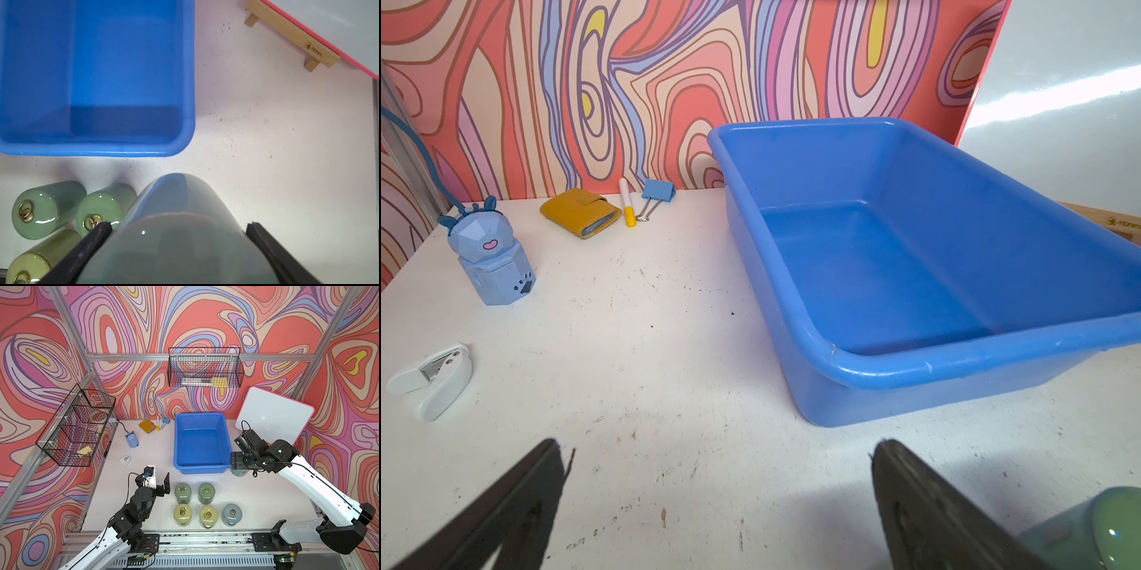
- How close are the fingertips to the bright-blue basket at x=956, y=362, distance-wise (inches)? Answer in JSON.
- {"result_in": 6.3}
